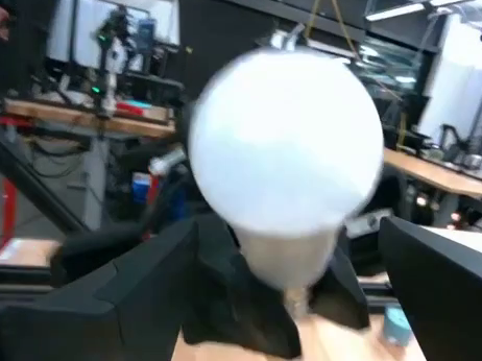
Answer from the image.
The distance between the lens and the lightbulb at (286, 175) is 3.4 inches.
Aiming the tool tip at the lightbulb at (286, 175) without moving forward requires 0.2 inches to the left and 1.0 inches up.
